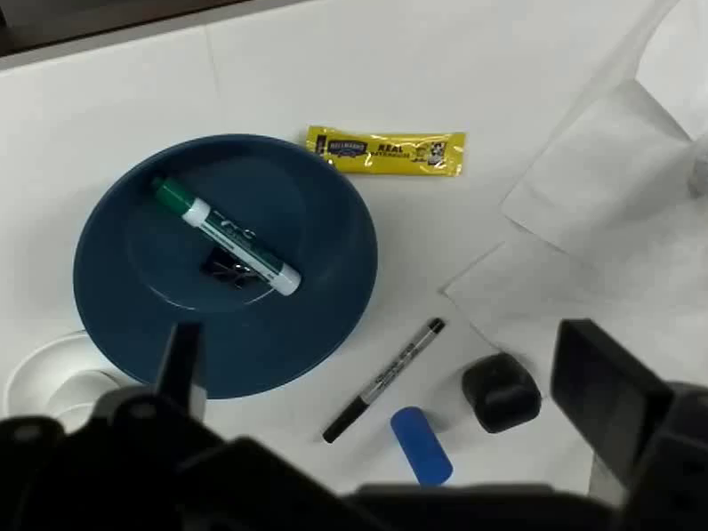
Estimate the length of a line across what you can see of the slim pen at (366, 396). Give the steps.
Real size ≈ 13.8 cm
Edges: (324, 440), (442, 318)
Size in pixels = sqrt((442 - 324)^2 + (440 - 318)^2) = 170 px
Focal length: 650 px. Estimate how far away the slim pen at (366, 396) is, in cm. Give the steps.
Distance = focal length * real size / size in pixels = 650 * 13.8 / 170 = 52.8 cm
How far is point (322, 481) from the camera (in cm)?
56.7
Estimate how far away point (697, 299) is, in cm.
54.2
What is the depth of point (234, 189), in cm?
41.7
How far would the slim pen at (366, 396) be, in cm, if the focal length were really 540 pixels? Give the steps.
Distance = focal length * real size / size in pixels = 540 * 13.8 / 170 = 43.8 cm
